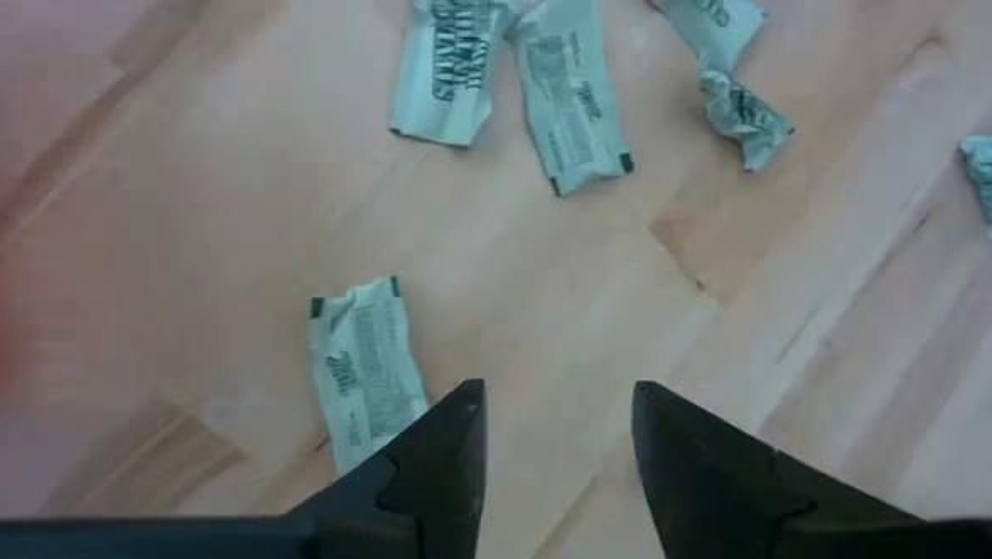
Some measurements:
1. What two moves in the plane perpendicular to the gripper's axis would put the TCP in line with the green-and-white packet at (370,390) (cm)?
5.4cm left and 2.6cm down.
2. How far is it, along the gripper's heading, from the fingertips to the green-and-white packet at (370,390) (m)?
0.054m.
